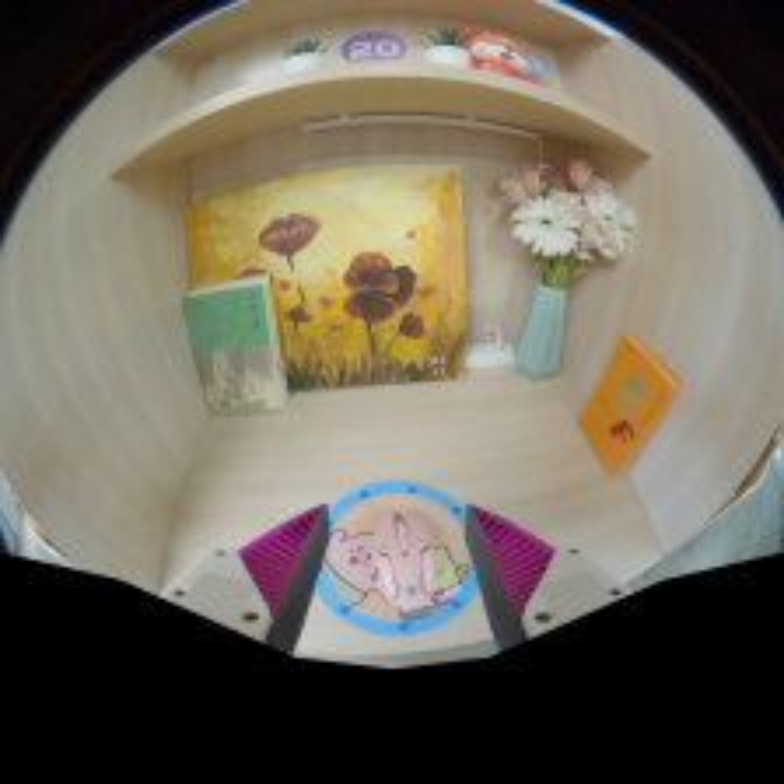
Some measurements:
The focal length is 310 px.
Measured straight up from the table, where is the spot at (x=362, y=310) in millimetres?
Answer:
150
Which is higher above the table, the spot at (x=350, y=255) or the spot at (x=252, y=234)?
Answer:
spot at (x=252, y=234)
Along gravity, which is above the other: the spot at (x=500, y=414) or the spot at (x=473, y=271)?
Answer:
spot at (x=473, y=271)
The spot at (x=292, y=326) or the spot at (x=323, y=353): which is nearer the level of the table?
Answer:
spot at (x=323, y=353)
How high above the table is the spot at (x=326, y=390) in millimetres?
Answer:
0
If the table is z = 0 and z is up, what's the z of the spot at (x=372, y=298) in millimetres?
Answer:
170
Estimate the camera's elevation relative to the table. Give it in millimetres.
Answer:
371
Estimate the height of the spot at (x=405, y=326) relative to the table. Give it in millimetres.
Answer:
118
